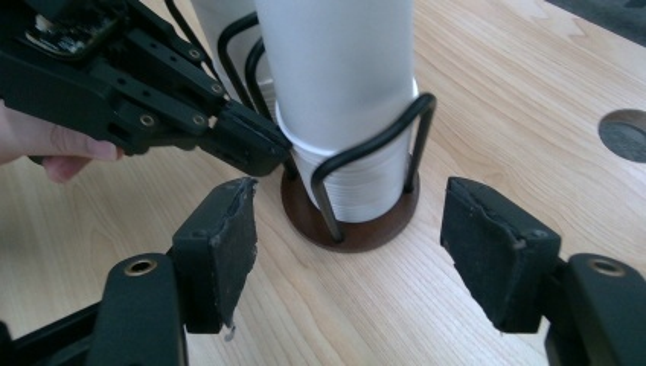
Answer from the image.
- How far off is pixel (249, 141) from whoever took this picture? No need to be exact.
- The depth is 164 mm.
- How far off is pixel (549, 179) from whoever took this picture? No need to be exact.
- The depth is 247 mm.
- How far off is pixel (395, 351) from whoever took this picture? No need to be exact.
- The depth is 212 mm.
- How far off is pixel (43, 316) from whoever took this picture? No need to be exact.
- The depth is 259 mm.
